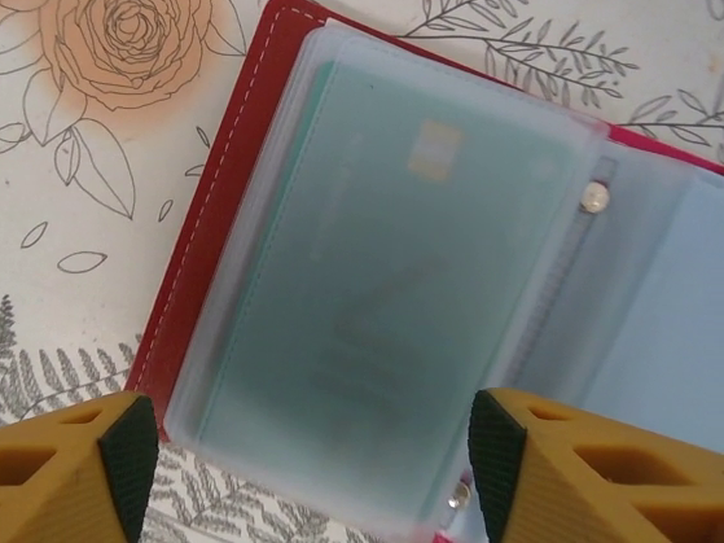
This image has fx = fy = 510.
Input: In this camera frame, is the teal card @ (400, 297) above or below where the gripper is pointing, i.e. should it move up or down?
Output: up
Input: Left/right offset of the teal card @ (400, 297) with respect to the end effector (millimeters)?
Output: 18 millimeters right
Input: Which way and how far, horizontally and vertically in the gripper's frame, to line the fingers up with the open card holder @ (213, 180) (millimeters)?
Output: 22 millimeters left / 32 millimeters up
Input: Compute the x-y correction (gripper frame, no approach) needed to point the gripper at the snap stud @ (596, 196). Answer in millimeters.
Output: 59 millimeters right / 31 millimeters up
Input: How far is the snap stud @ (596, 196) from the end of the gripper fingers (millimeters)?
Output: 74 millimeters
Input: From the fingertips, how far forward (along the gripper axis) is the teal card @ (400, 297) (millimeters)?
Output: 20 millimeters
